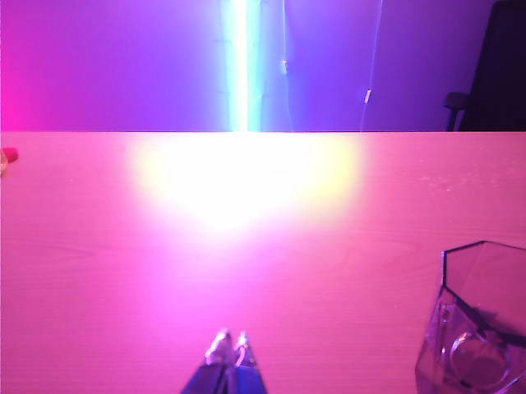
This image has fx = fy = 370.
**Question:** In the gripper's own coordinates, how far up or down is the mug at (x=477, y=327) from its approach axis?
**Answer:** down 5.5 centimetres

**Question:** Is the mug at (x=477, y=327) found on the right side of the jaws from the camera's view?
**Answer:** yes

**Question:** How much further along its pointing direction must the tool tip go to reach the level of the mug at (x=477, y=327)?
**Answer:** 5.7 centimetres

